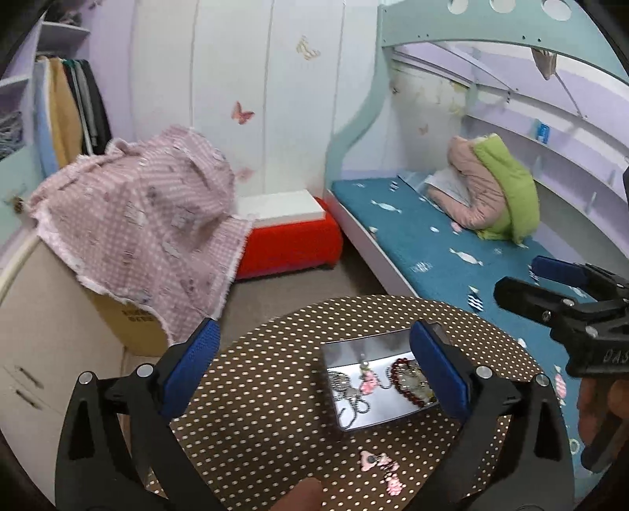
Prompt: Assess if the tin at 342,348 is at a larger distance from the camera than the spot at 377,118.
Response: no

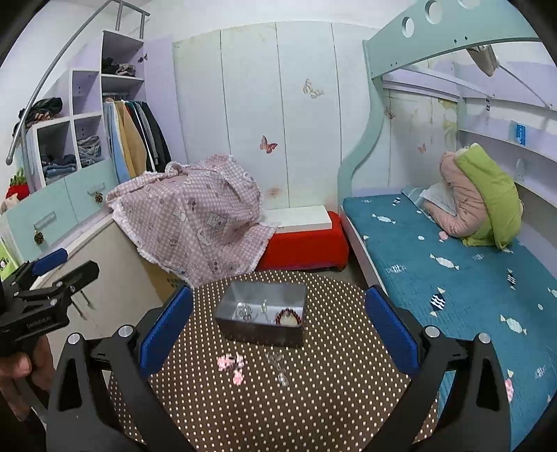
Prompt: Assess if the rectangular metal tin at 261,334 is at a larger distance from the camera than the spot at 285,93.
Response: no

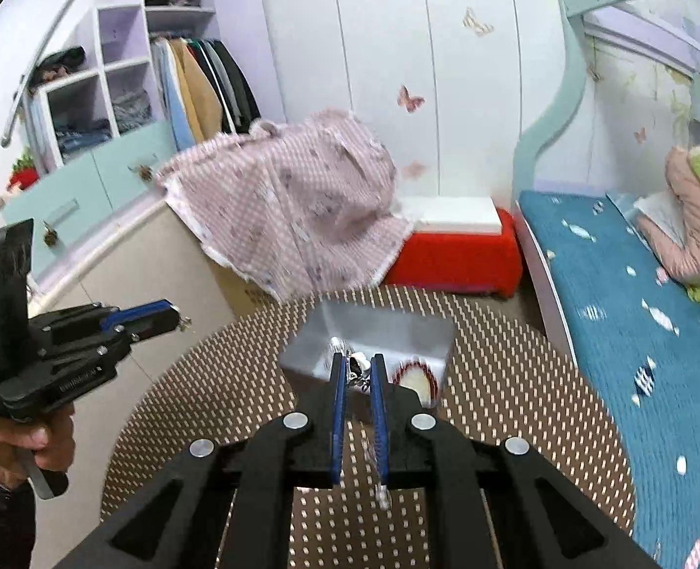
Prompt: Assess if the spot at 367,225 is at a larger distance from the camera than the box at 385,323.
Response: yes

